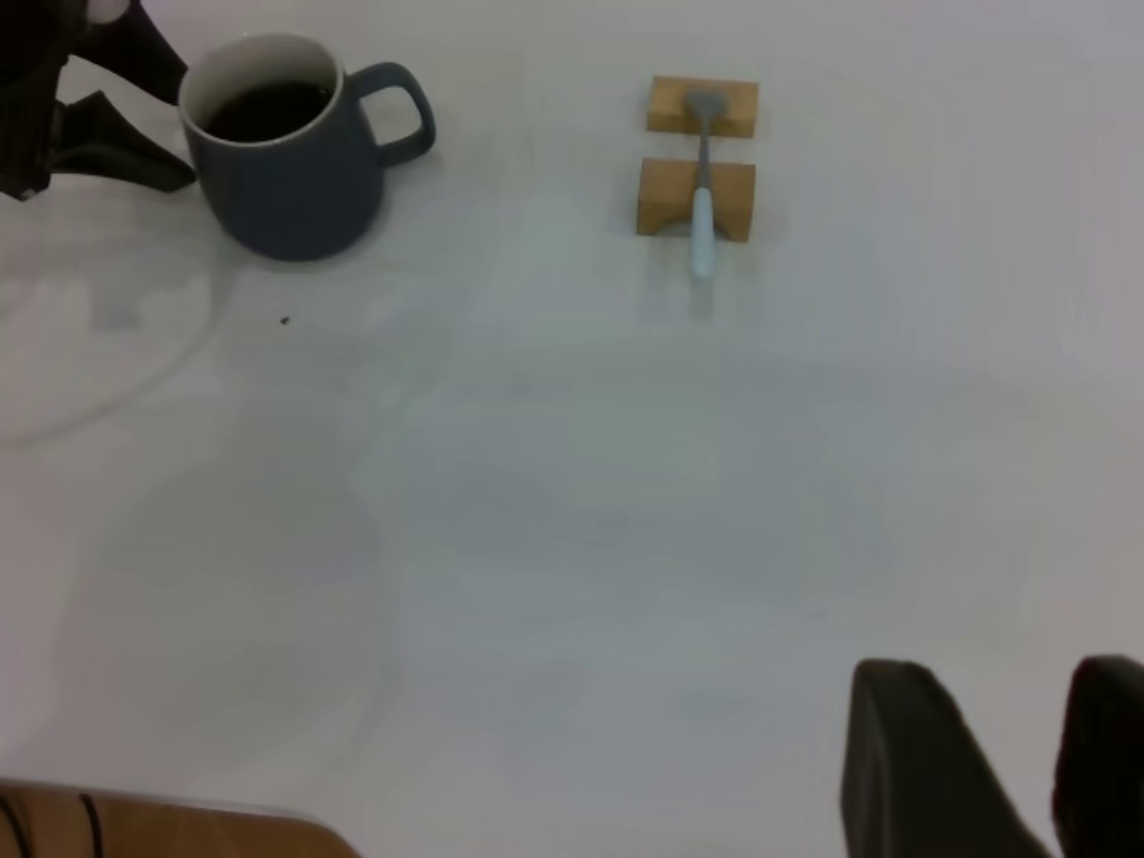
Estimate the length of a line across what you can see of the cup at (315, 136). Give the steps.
True size ~ 13.0 cm
Edge pixels: (199, 175), (427, 100)
Size in pixels = sqrt((427 - 199)**2 + (175 - 100)**2) = 240 px
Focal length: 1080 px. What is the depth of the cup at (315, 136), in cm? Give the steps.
Depth = focal length * true size / size in pixels = 1080 * 13.0 / 240 = 58.5 cm
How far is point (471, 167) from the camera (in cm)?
61.8
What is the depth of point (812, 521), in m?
0.504
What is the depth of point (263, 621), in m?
0.489
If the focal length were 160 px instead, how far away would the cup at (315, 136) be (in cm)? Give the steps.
Depth = focal length * true size / size in pixels = 160 * 13.0 / 240 = 8.7 cm
